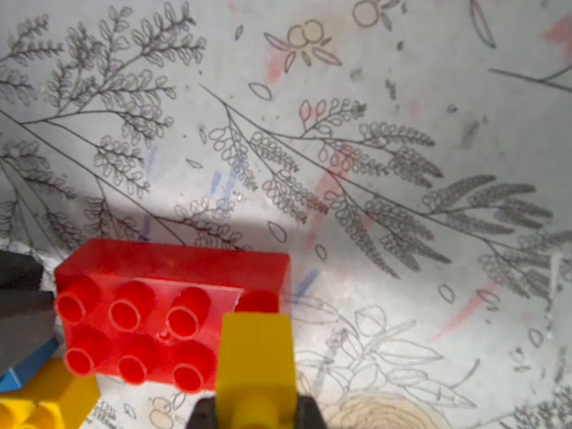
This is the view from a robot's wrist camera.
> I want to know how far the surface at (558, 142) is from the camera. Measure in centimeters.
10.5 cm.
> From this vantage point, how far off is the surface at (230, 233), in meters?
The camera is 0.127 m from the surface at (230, 233).
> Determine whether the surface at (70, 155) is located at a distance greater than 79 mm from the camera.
yes
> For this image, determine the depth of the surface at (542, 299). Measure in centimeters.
That's 12.0 cm.
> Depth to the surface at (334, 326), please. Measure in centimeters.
Close to 13.3 cm.
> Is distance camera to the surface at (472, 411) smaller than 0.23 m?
yes
